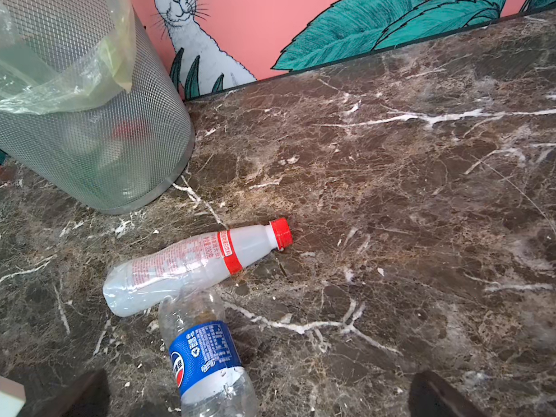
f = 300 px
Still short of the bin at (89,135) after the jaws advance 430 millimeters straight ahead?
no
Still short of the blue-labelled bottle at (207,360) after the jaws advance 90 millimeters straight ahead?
yes
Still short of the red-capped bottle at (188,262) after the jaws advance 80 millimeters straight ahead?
yes
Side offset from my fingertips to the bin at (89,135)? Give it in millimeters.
For the bin at (89,135): 185 millimeters left.
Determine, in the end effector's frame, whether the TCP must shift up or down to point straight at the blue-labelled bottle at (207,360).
Go down.
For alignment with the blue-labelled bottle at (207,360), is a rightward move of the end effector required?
no
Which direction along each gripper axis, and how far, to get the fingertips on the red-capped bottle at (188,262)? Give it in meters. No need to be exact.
It's 0.07 meters left, 0.09 meters down and 0.20 meters forward in the gripper's frame.
